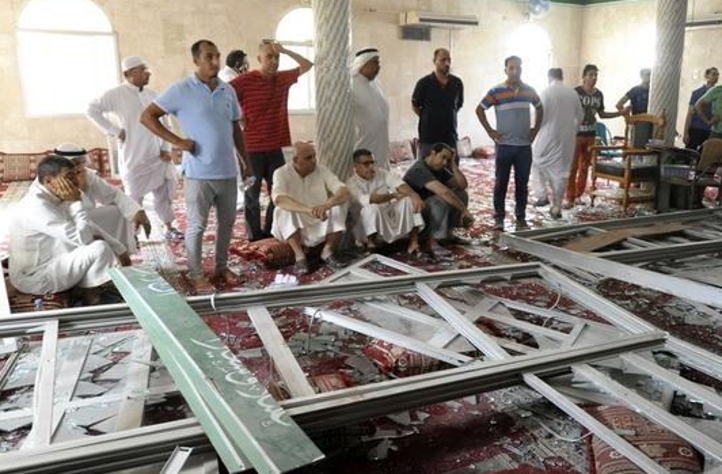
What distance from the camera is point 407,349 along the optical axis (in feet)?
9.92

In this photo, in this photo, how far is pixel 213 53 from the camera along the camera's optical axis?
13.4 ft

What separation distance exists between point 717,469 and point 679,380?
0.58 metres

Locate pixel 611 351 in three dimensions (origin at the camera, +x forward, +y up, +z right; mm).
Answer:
(2652, -494, 1088)

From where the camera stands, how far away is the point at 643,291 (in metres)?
4.36

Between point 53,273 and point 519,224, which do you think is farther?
point 519,224

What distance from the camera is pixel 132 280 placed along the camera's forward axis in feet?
10.1

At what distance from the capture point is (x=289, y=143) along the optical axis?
17.9 ft

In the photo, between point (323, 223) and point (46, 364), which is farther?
point (323, 223)

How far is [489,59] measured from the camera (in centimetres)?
1342

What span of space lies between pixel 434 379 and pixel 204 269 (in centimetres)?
303

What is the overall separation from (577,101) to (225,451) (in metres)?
6.30

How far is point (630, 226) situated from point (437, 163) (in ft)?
5.80

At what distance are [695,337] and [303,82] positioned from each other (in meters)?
9.36

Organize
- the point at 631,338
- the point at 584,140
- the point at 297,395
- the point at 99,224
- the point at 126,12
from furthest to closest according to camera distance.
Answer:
the point at 126,12, the point at 584,140, the point at 99,224, the point at 631,338, the point at 297,395

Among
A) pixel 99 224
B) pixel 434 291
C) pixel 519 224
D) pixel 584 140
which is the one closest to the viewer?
pixel 434 291

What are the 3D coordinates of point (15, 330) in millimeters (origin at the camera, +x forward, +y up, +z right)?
(2700, -427, -1577)

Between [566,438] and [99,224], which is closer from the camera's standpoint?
[566,438]

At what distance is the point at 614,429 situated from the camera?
2353 mm

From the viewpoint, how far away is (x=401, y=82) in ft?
40.6

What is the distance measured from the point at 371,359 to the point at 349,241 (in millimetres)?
2295

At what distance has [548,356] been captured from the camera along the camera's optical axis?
8.34ft

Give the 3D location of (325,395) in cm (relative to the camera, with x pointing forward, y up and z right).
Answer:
(213, -56, -13)
